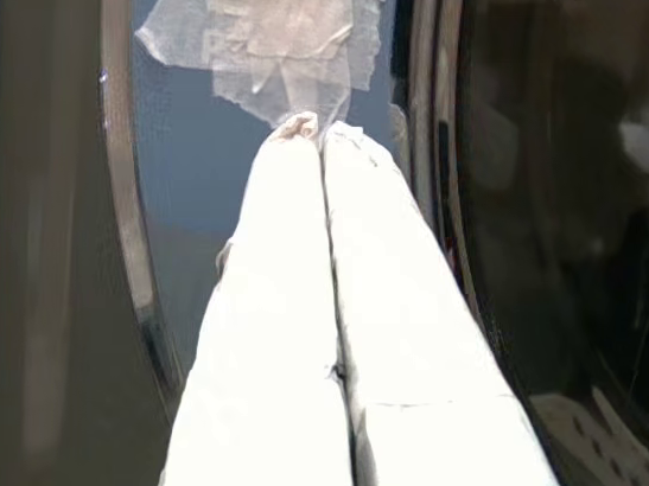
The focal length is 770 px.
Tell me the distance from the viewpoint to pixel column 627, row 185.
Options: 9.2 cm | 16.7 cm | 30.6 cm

16.7 cm

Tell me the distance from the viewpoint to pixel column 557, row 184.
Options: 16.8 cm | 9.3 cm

16.8 cm

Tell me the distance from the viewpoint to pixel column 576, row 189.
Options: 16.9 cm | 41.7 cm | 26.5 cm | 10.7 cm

16.9 cm

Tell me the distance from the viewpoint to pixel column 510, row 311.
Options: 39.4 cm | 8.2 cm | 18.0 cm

18.0 cm

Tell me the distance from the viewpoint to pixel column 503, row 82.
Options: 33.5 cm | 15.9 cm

15.9 cm

